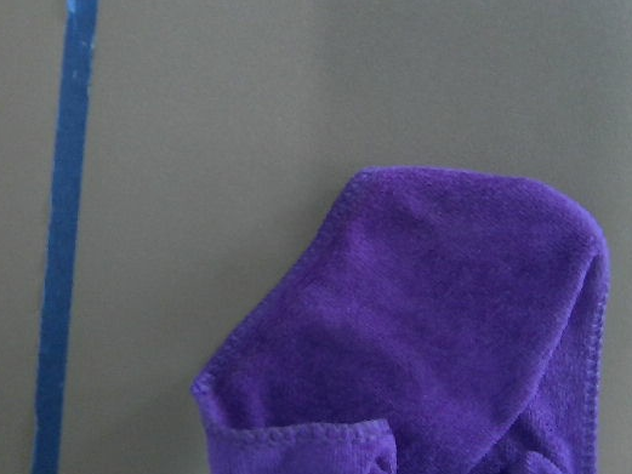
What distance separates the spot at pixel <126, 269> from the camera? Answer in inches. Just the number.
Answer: 7.7
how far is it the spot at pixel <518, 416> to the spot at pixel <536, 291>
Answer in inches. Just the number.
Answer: 1.7
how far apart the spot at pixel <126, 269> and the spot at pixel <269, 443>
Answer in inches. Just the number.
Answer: 3.1
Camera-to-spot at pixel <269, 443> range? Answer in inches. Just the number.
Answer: 6.3
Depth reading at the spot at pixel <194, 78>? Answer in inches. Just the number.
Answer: 7.4
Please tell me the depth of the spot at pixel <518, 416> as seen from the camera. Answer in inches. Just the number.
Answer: 7.3
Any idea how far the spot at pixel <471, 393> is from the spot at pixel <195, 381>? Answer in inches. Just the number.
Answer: 3.6
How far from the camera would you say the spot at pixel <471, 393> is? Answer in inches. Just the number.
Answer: 7.2
